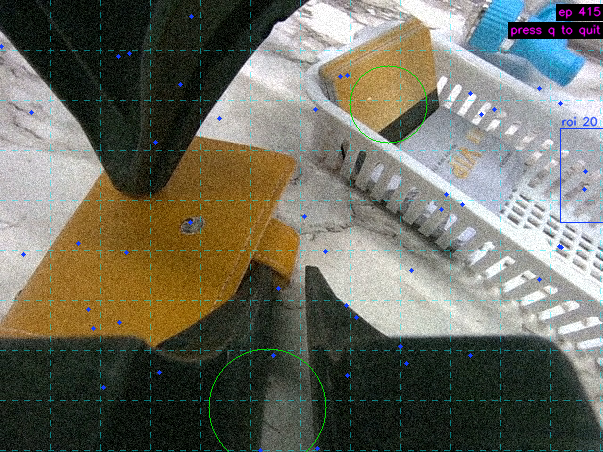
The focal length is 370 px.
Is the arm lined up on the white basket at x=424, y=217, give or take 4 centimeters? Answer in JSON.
{"estimate": false}
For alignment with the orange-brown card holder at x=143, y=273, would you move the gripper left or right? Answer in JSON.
{"estimate": "left"}
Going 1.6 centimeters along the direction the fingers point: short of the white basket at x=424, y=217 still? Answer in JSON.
{"estimate": true}
